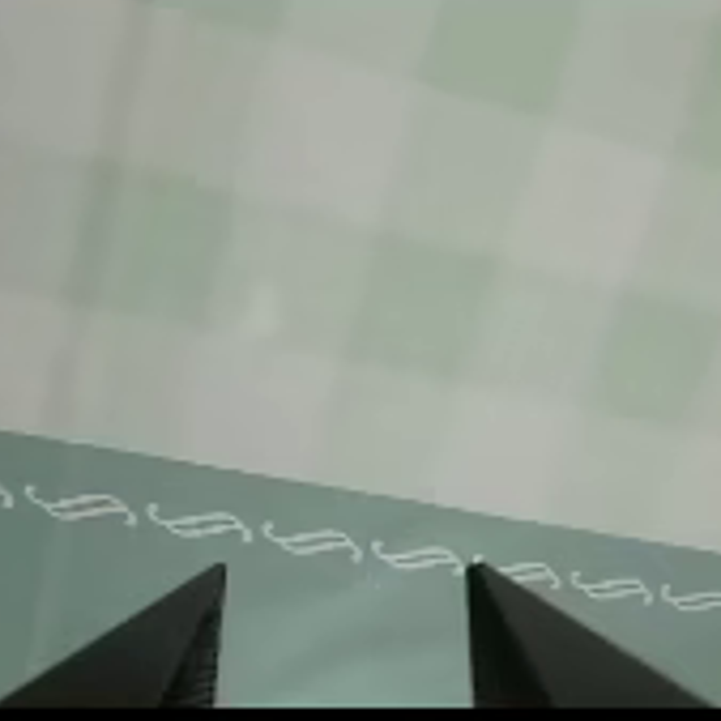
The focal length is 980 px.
- the point at (87, 305) distance from viewpoint (meters): 0.279
- dist the point at (714, 347) to the point at (87, 305) (meters): 0.202
- the point at (283, 390) camera distance (meters): 0.300
- depth reading for the point at (223, 168) (meters): 0.277
